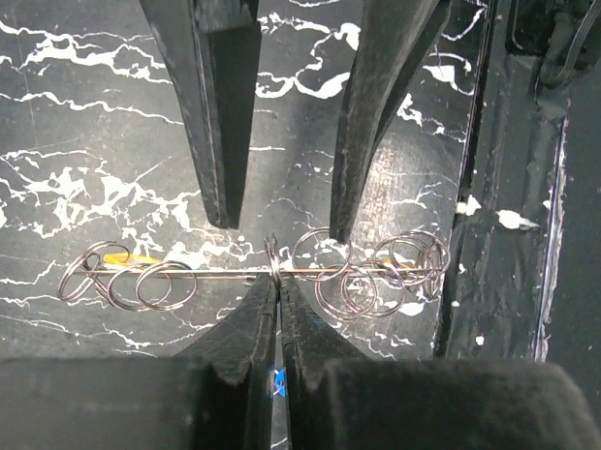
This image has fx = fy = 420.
1. In this picture, how far from the camera is the spot at pixel (550, 286)?
about 11.9 inches
2. In this picture, how far from the camera is the spot at pixel (581, 172)?
about 12.5 inches
3. In this picture, how far from the camera is the spot at pixel (189, 412)?
about 1.2 inches
